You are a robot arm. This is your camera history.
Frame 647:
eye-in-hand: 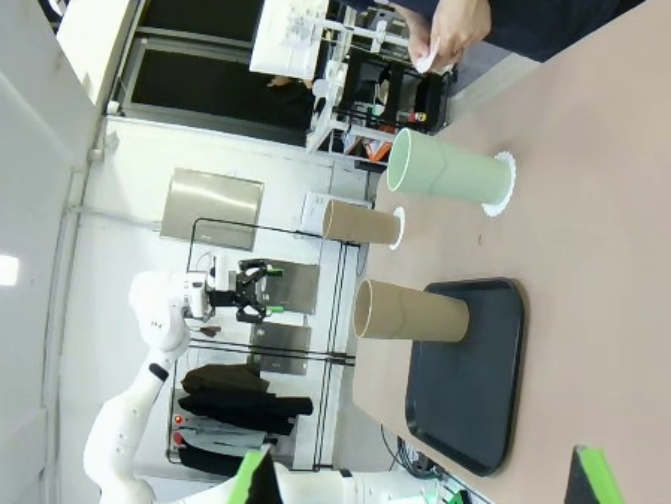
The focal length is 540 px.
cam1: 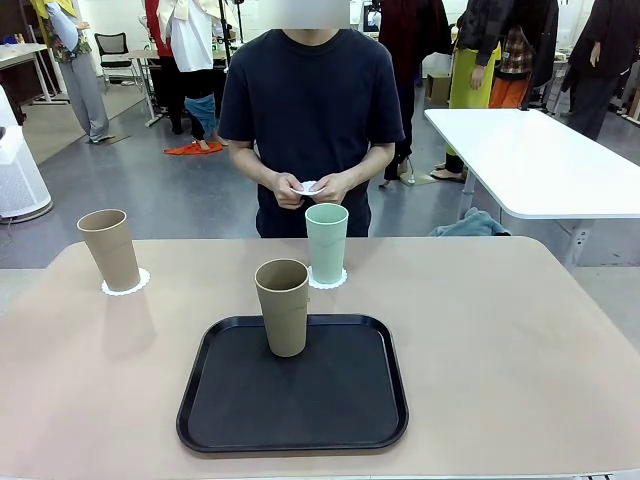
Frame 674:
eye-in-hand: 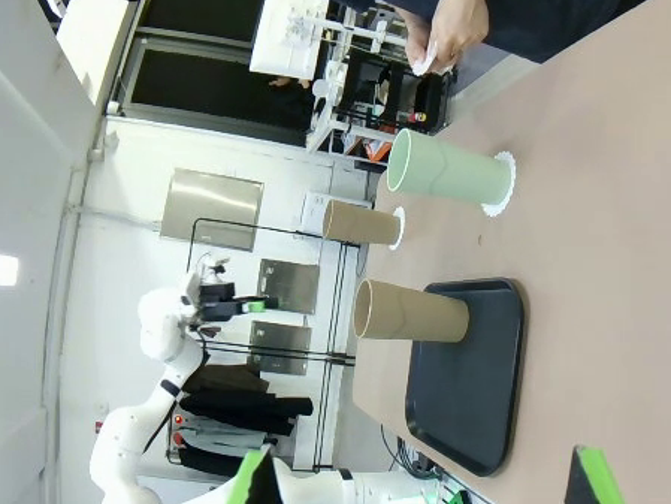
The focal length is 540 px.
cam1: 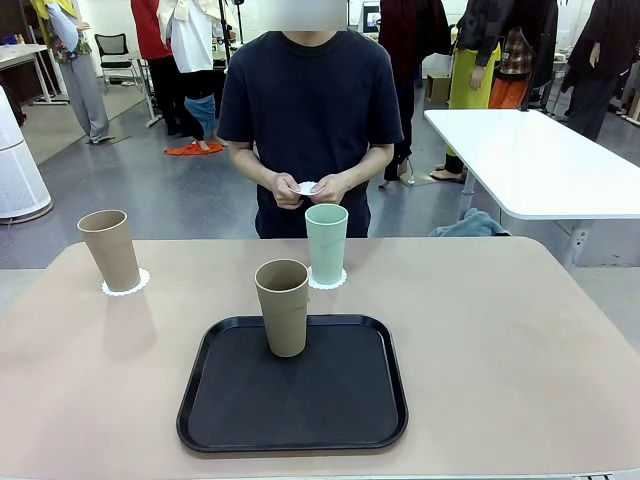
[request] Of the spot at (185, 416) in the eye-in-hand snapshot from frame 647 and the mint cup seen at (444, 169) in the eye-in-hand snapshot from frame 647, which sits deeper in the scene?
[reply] the spot at (185, 416) in the eye-in-hand snapshot from frame 647
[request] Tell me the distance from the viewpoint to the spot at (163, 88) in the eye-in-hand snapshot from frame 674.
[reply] approx. 4.67m
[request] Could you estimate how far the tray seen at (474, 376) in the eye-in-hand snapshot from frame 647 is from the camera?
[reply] approx. 0.73m
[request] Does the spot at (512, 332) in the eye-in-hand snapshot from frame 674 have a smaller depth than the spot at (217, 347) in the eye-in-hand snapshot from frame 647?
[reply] yes
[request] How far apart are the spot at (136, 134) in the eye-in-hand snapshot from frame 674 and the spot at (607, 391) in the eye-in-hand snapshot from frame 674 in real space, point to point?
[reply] approx. 4.73m
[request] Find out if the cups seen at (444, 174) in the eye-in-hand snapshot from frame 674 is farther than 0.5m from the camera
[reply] yes
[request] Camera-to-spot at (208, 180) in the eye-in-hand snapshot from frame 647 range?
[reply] approx. 4.62m
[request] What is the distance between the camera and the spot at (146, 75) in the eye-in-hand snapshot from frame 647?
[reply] approx. 4.65m
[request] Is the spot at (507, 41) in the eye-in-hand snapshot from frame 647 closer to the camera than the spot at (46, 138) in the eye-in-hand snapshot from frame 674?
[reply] yes
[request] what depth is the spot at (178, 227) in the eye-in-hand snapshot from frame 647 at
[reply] approx. 4.52m
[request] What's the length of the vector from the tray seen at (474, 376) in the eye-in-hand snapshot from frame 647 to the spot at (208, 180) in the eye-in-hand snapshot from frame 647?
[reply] approx. 4.19m
